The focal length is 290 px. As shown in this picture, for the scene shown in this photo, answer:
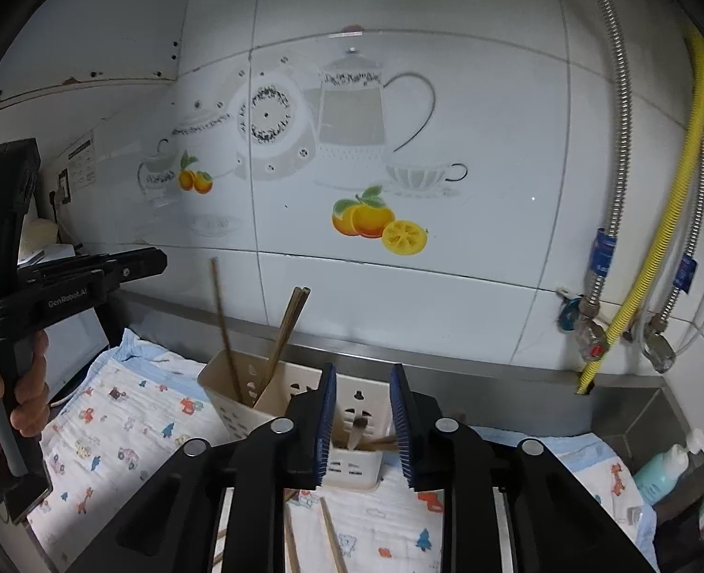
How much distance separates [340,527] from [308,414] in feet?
0.885

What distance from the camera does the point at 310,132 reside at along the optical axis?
0.261 m

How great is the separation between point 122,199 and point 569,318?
0.687 metres

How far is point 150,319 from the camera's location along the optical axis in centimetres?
44.1

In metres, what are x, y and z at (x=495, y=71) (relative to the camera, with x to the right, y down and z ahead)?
(0.130, -0.201, 0.185)

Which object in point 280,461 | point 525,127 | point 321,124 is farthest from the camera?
point 321,124

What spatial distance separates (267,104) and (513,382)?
0.429 meters

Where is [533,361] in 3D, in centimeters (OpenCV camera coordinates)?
(23.2, 9.4, 30.6)

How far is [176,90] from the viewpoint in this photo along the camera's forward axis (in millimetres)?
264

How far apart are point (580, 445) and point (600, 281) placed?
27.1cm

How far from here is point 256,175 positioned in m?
0.297

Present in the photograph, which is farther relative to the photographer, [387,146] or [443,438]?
[387,146]

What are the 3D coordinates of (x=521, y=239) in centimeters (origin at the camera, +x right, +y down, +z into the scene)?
(17.0, -4.9, 25.1)

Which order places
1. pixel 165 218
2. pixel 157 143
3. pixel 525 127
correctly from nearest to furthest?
1. pixel 525 127
2. pixel 157 143
3. pixel 165 218

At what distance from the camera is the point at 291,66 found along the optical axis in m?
0.230

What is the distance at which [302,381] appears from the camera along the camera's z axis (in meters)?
0.286

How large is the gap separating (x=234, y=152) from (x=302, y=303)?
0.652 ft

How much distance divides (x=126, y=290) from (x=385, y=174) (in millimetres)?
565

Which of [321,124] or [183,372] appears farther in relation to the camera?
[183,372]

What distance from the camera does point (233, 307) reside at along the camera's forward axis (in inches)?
15.68

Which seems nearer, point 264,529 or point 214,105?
point 264,529

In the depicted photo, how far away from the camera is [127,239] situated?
1.341ft

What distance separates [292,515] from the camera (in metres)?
0.246
